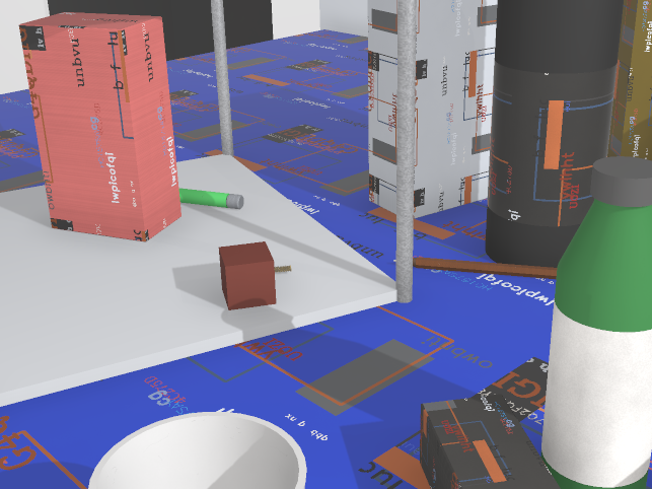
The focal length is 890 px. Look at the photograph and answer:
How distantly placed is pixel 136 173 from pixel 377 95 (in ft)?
0.721

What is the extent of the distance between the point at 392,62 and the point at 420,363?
288 millimetres

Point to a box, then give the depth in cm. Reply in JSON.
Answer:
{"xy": [103, 122], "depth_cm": 69.7}

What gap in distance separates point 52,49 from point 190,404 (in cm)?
32.1

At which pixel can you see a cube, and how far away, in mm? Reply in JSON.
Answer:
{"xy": [247, 275], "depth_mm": 611}

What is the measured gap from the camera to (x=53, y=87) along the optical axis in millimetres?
702

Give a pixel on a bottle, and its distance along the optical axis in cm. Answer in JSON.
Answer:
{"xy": [609, 341], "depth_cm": 39.8}

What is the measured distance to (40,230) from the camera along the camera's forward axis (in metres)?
0.757

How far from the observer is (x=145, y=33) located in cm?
68.8

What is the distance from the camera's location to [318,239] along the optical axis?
2.377 ft

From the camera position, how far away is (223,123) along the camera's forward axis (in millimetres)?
918

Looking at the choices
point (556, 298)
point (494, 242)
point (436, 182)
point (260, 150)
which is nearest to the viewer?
point (556, 298)

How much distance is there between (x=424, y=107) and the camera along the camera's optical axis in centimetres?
74.6

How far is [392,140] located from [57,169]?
284mm

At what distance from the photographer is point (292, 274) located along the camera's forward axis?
66.7 cm

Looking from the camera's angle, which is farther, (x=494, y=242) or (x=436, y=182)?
(x=436, y=182)

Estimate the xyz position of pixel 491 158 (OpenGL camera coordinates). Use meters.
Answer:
(0.127, 0.066, -0.680)

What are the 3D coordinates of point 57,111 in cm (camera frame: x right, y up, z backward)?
(-21.5, 10.7, -70.9)

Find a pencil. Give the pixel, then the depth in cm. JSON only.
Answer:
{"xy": [485, 268], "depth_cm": 67.6}

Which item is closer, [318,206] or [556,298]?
[556,298]

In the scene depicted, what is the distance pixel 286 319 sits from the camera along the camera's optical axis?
605 millimetres
